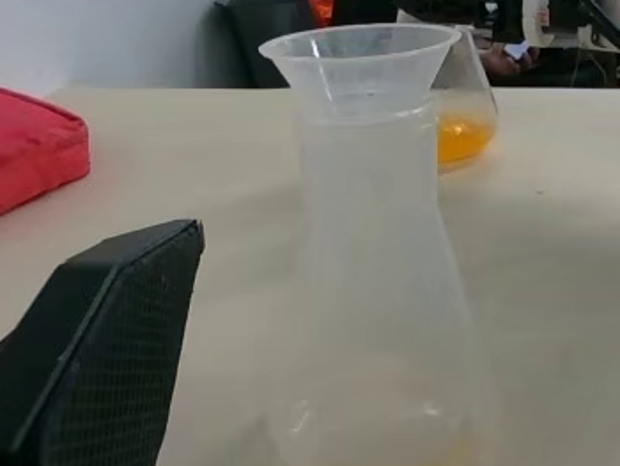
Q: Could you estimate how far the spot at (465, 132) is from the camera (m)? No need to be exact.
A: I'd estimate 0.51 m.
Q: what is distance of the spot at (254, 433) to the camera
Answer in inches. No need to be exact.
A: Roughly 11 in from the viewpoint.
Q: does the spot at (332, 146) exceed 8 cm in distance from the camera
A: Yes.
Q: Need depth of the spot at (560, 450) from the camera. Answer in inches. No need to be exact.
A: Estimated at 10 in.
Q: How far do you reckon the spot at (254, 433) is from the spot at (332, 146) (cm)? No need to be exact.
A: 13 cm
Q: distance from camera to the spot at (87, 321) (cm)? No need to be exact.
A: 7 cm from the camera.
